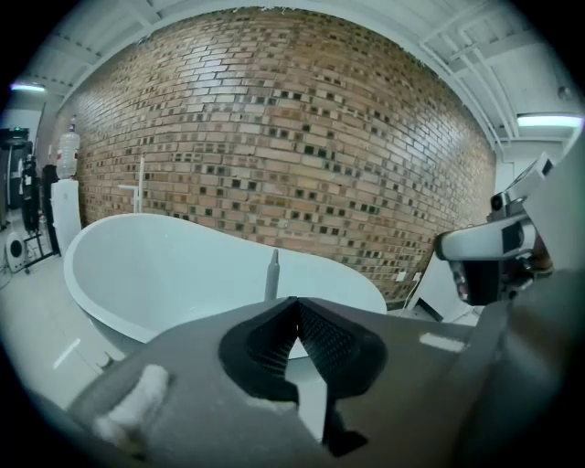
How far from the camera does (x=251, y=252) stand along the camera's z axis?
0.739 metres

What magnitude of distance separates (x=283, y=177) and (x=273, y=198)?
0.125m

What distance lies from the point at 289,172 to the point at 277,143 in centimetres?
16.9

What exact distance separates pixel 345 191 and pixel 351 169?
0.131m

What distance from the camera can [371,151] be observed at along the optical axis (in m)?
0.695

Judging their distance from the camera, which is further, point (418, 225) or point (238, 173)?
point (418, 225)

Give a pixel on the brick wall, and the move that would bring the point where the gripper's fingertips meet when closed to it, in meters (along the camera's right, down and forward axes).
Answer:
(302, 137), offset (0.029, -0.549, 0.541)

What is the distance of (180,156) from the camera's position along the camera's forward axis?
607 millimetres

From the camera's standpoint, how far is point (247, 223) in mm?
757

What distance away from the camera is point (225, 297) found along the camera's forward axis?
658 mm

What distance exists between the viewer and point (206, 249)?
66.7 cm

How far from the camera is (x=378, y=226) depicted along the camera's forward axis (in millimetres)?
836

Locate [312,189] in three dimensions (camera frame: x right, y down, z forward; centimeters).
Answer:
(9.4, -22.5, 73.5)

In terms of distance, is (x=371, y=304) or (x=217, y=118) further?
(x=217, y=118)

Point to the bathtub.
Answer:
(155, 264)

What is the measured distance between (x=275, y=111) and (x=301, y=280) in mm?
885

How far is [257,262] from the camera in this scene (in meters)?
0.728

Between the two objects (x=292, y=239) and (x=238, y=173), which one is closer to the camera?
(x=238, y=173)

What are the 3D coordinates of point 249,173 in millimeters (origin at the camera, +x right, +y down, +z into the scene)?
(-244, -306, 681)
